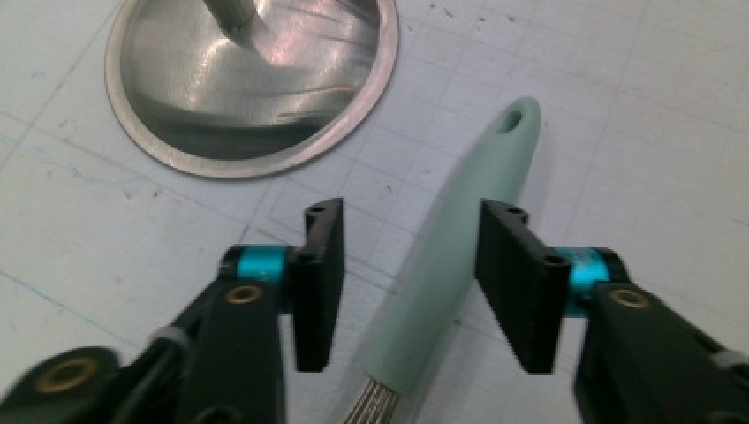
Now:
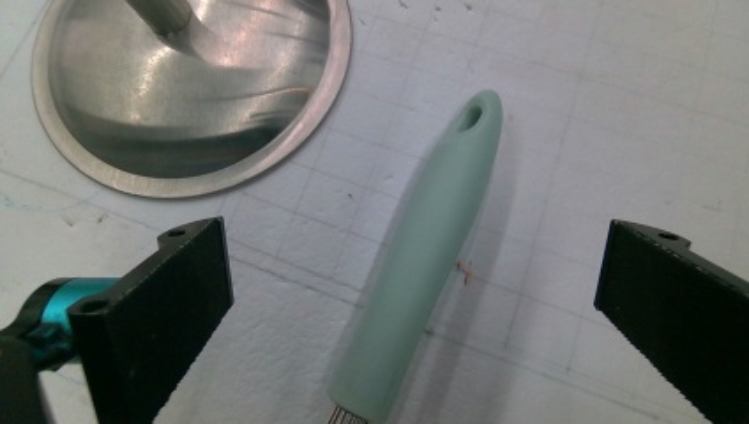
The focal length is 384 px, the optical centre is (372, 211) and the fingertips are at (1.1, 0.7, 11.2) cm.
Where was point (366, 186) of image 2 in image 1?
[404, 180]
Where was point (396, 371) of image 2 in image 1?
[425, 354]
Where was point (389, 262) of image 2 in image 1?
[423, 251]
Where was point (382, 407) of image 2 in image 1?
[412, 383]
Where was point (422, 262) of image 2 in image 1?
[456, 252]
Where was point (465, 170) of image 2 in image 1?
[502, 169]
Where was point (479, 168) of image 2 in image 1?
[517, 169]
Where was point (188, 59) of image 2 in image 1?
[247, 52]
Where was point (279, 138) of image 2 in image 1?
[325, 130]
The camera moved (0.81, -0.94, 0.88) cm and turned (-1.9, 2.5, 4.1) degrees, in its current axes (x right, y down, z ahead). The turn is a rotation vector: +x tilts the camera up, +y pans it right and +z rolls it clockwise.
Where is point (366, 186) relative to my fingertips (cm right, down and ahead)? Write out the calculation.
Match in image 1: (404, 180)
Lens distortion: small
With the camera's turn undone = (404, 180) rotated by (1.9, -2.5, -4.1) degrees = (385, 166)
Disparity in y = 166 − 186 = -20 px
Pixels from centre = 166 − 211 = -45 px
Depth = (focal length × move down − pixels from centre × move ahead) / disparity = (384 × (-0.94) − (-45) × 0.88) / (-20) = (-360.96 − (-39.6)) / (-20) = -321.36 / (-20) = 16.1 cm
Right of the camera = (x − centre x) × depth / focal length = (366 − 372) × 16.1 / 384 = -0.3 cm
Down from the camera = (y − centre y) × depth / focal length = (186 − 211) × 16.1 / 384 = -1.0 cm
From the fingertips = (right, down, depth) − fingertips = (-0.3, -1.0, 16.1) − (1.1, 0.7, 11.2) = (-1.4, -1.7, 4.9) cm
If I closed now, would that point be between the fingertips? no
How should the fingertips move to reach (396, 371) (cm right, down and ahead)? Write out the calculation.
Match in image 1: (425, 354)
Lens distortion: small
With the camera's turn undone = (425, 354) rotated by (1.9, -2.5, -4.1) degrees = (417, 335)
Disparity in y = 335 − 371 = -36 px
Pixels from centre = 335 − 211 = 124 px
Depth = (focal length × move down − pixels from centre × move ahead) / disparity = (384 × (-0.94) − 124 × 0.88) / (-36) = (-360.96 − 109.12) / (-36) = -470.08 / (-36) = 13.1 cm
Right of the camera = (x − centre x) × depth / focal length = (396 − 372) × 13.1 / 384 = 0.8 cm
Down from the camera = (y − centre y) × depth / focal length = (371 − 211) × 13.1 / 384 = 5.5 cm
From the fingertips = (right, down, depth) − fingertips = (0.8, 5.5, 13.1) − (1.1, 0.7, 11.2) = (-0.3, 4.8, 1.9) cm
If I closed now, would that point be between the fingertips? no
